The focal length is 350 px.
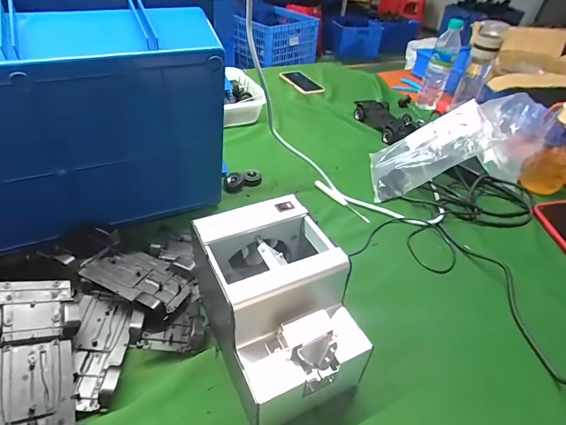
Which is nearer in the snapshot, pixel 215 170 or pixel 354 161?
pixel 215 170

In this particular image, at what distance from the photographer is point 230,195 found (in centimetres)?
65.9

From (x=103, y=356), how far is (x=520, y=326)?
0.51 meters

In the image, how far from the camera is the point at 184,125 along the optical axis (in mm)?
468

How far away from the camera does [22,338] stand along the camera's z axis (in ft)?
1.15

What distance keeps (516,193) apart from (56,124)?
777 mm

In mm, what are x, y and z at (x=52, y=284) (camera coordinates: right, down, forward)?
(-257, 80, 395)

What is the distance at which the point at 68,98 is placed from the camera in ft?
1.25

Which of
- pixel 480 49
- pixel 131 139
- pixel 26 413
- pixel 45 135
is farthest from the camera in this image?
pixel 480 49

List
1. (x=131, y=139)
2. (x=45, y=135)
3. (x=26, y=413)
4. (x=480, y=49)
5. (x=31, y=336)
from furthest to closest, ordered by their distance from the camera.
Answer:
(x=480, y=49)
(x=131, y=139)
(x=45, y=135)
(x=31, y=336)
(x=26, y=413)

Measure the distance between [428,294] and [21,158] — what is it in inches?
21.49

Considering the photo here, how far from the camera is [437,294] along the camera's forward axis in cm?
50.4

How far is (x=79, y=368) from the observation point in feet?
1.23

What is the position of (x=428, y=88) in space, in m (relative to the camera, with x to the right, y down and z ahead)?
(0.411, -0.349, 1.000)

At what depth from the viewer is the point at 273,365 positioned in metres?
0.33

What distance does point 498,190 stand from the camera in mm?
713

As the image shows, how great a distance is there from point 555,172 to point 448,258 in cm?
37.5

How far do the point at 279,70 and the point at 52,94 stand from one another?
92.8cm

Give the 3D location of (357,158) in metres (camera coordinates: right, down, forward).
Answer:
(0.161, -0.117, 0.773)

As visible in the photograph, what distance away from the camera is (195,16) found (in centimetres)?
43.2

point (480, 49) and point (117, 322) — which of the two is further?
point (480, 49)

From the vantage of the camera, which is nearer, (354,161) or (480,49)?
(354,161)

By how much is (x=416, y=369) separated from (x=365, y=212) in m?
0.26
